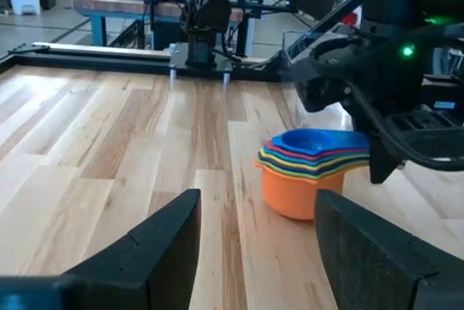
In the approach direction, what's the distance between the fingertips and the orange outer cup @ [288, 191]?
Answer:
8.3 inches
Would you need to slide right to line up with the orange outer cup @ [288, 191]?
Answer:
yes
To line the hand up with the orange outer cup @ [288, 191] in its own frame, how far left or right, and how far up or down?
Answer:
right 1.8 inches, down 4.1 inches
